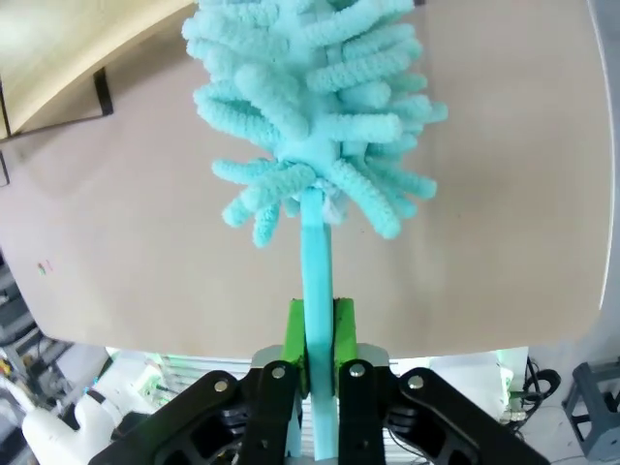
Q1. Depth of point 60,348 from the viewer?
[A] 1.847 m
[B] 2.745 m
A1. [A] 1.847 m

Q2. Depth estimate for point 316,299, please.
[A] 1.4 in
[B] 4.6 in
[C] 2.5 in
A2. [B] 4.6 in

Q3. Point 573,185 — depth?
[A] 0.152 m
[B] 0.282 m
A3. [B] 0.282 m

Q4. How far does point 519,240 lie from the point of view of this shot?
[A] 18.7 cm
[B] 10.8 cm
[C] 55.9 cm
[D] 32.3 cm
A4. [D] 32.3 cm

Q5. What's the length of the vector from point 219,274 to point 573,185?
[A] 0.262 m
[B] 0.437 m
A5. [B] 0.437 m

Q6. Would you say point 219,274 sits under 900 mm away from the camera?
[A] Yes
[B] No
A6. [A] Yes

